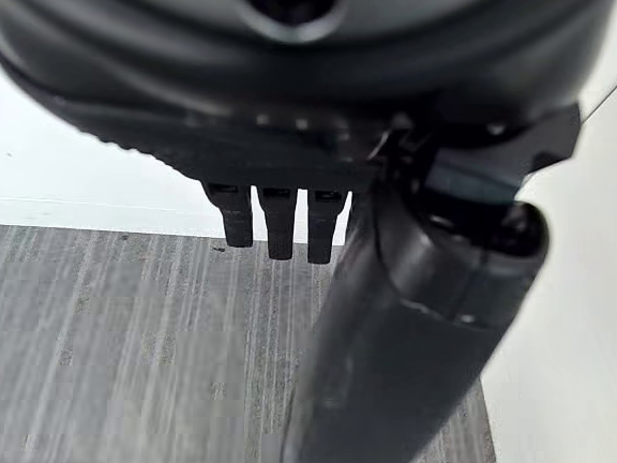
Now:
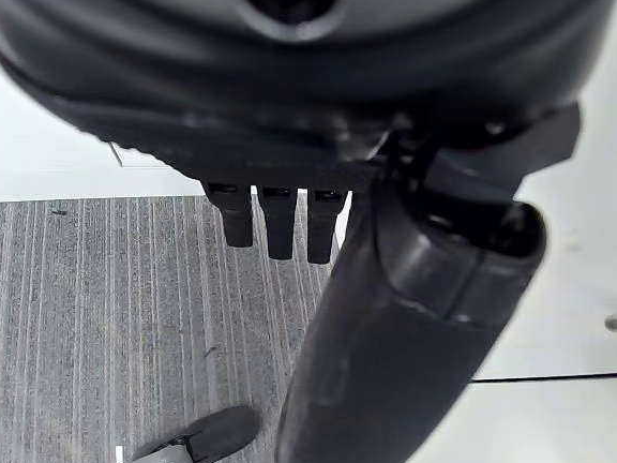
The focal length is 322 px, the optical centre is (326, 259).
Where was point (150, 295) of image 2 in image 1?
[289, 331]
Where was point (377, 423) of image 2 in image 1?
on the gripper
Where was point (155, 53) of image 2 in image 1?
on the gripper
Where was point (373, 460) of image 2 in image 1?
on the gripper
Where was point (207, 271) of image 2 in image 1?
hidden
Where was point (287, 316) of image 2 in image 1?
hidden
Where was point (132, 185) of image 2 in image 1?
hidden
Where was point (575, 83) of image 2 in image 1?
on the gripper
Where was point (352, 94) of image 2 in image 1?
on the gripper
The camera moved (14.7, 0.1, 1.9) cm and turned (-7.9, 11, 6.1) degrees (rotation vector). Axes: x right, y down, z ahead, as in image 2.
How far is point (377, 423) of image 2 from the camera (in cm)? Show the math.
In image 1: it moves with the camera, so can't triangulate
Depth ~ 7.0 cm
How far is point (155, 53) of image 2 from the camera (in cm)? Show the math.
In image 1: it moves with the camera, so can't triangulate
Depth ~ 4.6 cm
